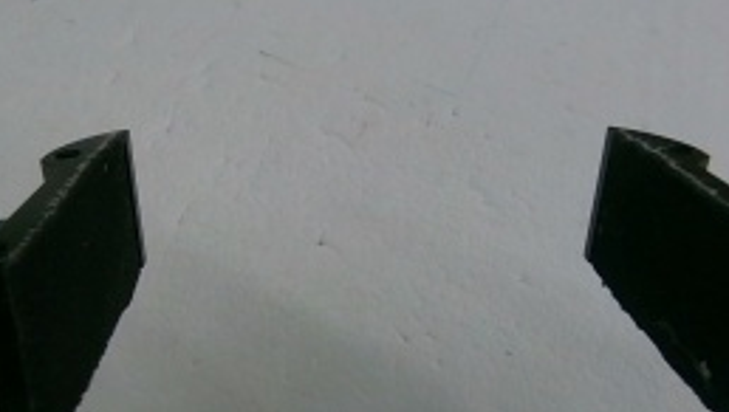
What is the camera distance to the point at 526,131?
192 mm

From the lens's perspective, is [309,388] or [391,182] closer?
[309,388]

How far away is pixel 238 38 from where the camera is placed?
0.203m

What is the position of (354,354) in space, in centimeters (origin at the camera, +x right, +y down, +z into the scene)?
(-0.3, 3.4, 14.3)

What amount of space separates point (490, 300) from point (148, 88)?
11.8cm

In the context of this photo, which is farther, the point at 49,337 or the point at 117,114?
the point at 117,114

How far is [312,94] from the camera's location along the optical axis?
0.191m

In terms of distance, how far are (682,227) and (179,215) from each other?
0.385 feet

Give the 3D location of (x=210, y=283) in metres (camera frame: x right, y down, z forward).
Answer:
(-0.038, 0.019, 0.149)

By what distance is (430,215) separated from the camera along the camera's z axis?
16.9 centimetres

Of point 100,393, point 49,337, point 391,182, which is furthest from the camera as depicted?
point 391,182

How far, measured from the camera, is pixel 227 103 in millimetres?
185

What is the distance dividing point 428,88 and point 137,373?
122 millimetres

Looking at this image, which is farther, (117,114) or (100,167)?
(117,114)

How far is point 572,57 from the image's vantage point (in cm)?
21.5

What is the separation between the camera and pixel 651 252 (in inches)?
3.70

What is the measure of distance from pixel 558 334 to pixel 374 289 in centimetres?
4.5

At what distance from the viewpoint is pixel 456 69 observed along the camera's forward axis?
0.205 metres

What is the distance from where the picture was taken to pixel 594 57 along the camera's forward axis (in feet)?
0.711

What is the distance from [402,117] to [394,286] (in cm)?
5.9

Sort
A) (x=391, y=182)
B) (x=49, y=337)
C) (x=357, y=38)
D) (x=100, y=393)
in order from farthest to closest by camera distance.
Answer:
(x=357, y=38) → (x=391, y=182) → (x=100, y=393) → (x=49, y=337)

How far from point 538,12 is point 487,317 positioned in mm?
128

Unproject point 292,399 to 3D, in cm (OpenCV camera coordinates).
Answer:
(-1.6, 4.3, 13.5)
